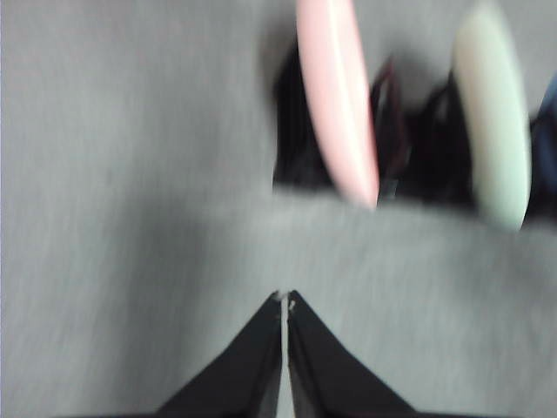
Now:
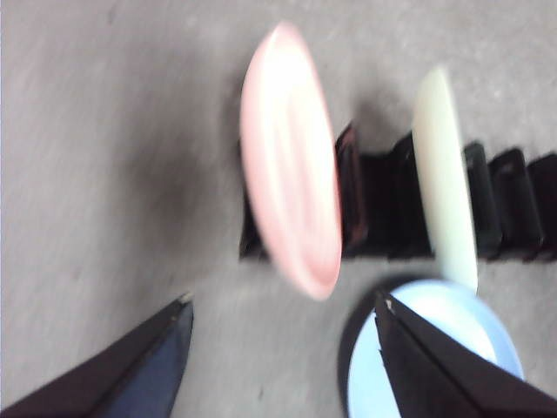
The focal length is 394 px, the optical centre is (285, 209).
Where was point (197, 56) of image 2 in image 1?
[237, 4]
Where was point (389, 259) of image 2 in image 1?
[424, 205]
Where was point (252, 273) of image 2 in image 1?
[286, 202]
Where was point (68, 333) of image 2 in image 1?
[99, 233]
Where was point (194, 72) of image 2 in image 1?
[234, 17]
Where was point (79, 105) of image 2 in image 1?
[124, 30]
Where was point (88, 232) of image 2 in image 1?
[126, 142]
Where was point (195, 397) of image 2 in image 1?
[226, 312]
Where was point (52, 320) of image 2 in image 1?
[84, 218]
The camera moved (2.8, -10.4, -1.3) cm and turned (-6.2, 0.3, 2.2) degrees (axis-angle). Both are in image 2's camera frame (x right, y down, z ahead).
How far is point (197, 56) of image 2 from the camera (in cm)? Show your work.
In image 1: (237, 4)
Lens distortion: small
Without the rotation = (237, 4) rotated by (6.2, -0.3, -2.2) degrees = (222, -52)
Shift in y = -52 − 56 = -108 px
Pixels from centre = -52 − 209 = -261 px
Depth = (focal length × move down − pixels from centre × move ahead) / shift = (394 × (-10.4) − (-261) × (-1.3)) / (-108) = (-4097.6 − 339.3) / (-108) = -4436.9 / (-108) = 41.1 cm
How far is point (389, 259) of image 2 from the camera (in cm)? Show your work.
In image 1: (424, 205)
Lens distortion: small
Without the rotation = (424, 205) rotated by (6.2, -0.3, -2.2) degrees = (422, 157)
Shift in y = 157 − 259 = -102 px
Pixels from centre = 157 − 209 = -52 px
Depth = (focal length × move down − pixels from centre × move ahead) / shift = (394 × (-10.4) − (-52) × (-1.3)) / (-102) = (-4097.6 − 67.6) / (-102) = -4165.2 / (-102) = 40.8 cm
